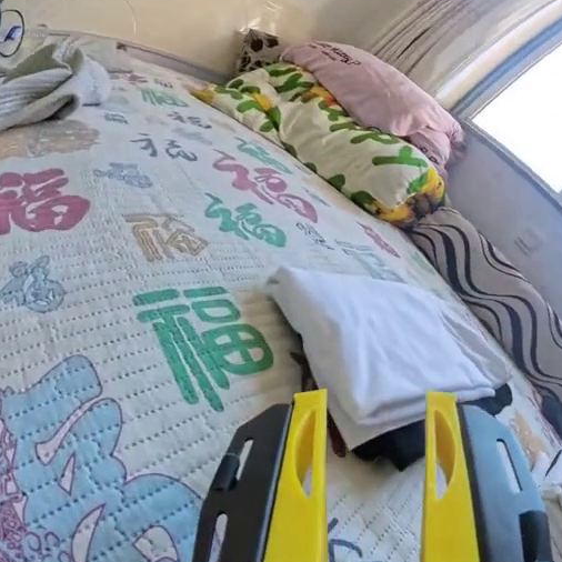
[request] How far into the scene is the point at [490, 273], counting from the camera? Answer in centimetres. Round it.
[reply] about 89 cm
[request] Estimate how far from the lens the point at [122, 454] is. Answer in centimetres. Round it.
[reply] about 15 cm
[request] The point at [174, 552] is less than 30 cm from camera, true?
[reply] yes
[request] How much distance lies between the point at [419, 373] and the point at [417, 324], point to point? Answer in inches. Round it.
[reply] about 4 in
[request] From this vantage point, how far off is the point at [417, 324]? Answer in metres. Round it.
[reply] about 0.34 m
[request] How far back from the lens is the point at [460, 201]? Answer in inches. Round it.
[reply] about 50 in
